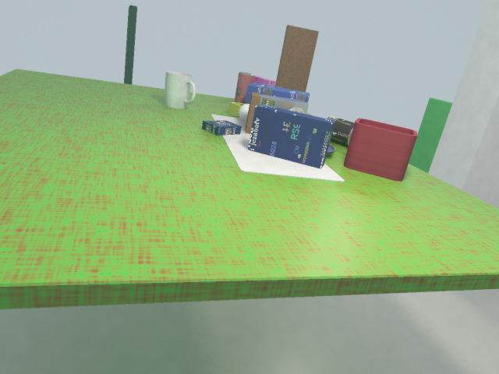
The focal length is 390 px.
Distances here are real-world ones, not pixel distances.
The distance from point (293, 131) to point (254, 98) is 234 millimeters.
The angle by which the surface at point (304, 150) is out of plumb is 0°.
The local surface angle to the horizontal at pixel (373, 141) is 90°.
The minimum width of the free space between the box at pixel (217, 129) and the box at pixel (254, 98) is 28 millimeters.
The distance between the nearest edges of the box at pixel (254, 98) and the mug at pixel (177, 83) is 208 millimeters.
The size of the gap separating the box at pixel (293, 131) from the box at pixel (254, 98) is 138 millimeters.
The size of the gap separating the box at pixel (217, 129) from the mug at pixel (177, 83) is 206 millimeters.
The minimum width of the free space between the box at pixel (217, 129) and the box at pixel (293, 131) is 104 millimeters.
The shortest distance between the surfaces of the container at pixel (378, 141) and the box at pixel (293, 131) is 60 millimeters.
